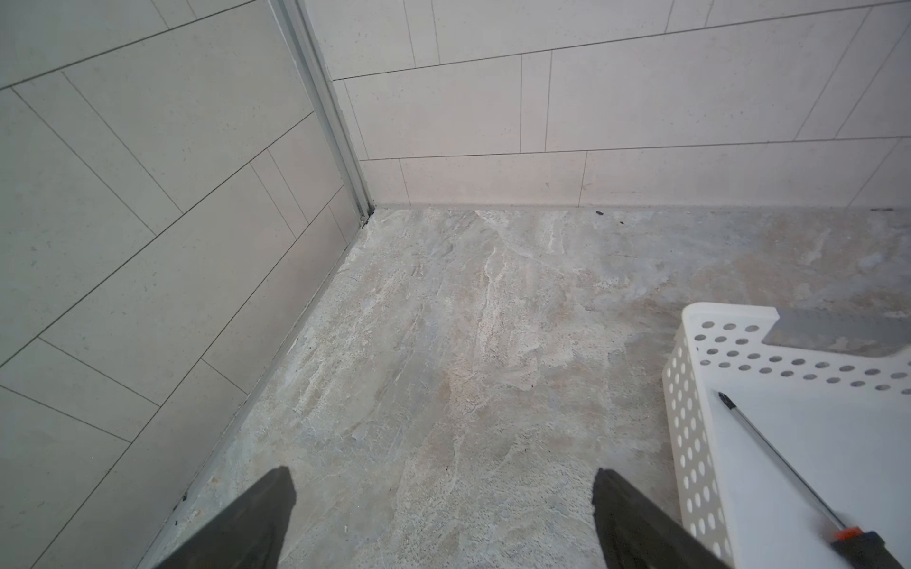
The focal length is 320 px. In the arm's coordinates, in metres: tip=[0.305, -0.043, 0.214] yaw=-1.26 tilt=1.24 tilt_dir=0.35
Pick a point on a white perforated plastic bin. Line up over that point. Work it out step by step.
White perforated plastic bin: pixel (814, 419)
Where the gripper would land: (486, 559)
Offset right in the picture ≈ 0.278 m
Offset up in the picture ≈ 0.079 m
Picture right, in the arm's axes = (cos(yaw), sin(yaw)) = (cos(-1.26), sin(-1.26)) = (0.306, -0.952)
Picture up, in the arm's axes = (-sin(yaw), cos(yaw)) = (0.952, 0.306)
Move = offset right · picture right + offset up · picture up = 0.278 · (0.306, -0.952) + 0.079 · (0.952, 0.306) = (0.160, -0.240) m
Target = tip + move = (0.305, -0.043) + (0.160, -0.240) = (0.465, -0.283) m
Distance to move = √(0.160² + (-0.240)²) = 0.288 m
Lined up before moving (within 0.02 m)? 0.288 ≥ 0.02, so no
